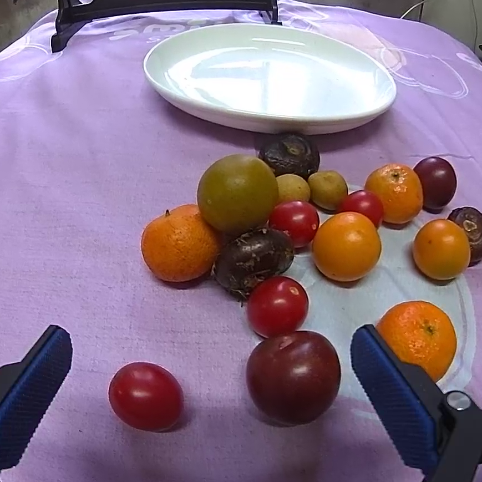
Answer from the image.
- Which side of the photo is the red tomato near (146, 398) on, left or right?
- Left
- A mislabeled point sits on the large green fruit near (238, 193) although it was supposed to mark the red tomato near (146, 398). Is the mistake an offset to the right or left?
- Right
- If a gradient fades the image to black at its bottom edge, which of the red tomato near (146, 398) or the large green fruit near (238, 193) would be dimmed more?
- The red tomato
